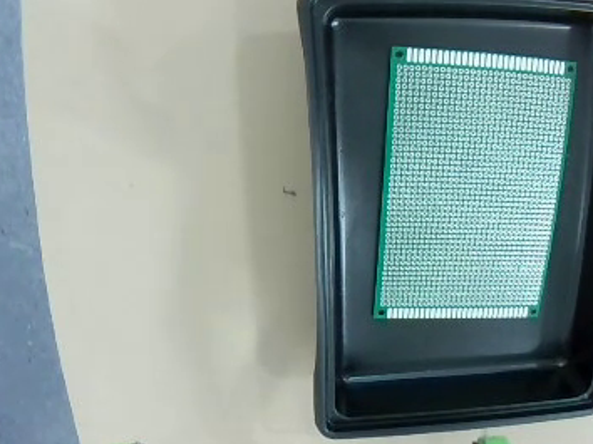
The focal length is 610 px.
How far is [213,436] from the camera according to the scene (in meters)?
0.295

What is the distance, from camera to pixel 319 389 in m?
0.245

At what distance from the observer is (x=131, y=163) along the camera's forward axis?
246mm

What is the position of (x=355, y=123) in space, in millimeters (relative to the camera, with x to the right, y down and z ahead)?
(23, -39, 237)

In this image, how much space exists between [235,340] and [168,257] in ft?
0.166

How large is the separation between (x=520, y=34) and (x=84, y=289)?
21.9cm

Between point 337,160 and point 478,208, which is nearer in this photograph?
point 337,160

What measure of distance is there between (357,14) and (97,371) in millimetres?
203

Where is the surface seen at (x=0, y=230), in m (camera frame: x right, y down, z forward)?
(-0.628, 0.009, 1.181)

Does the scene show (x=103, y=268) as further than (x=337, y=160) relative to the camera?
Yes

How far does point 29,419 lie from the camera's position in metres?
1.353

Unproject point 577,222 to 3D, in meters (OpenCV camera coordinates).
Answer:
(0.125, -0.002, 0.251)

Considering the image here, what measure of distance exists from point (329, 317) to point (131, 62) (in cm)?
12.9

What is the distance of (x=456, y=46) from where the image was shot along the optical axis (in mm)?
227

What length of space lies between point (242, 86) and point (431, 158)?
0.082 metres

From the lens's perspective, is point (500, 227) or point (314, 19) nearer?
point (314, 19)

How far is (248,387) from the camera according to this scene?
284 mm

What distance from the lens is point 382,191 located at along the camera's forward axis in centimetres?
24.7

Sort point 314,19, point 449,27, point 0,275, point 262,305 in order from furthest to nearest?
point 0,275
point 262,305
point 449,27
point 314,19

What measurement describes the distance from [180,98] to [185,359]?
12.2 centimetres

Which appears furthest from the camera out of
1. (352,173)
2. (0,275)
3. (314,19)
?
(0,275)

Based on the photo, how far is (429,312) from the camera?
268 mm

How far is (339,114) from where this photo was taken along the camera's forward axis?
235 millimetres
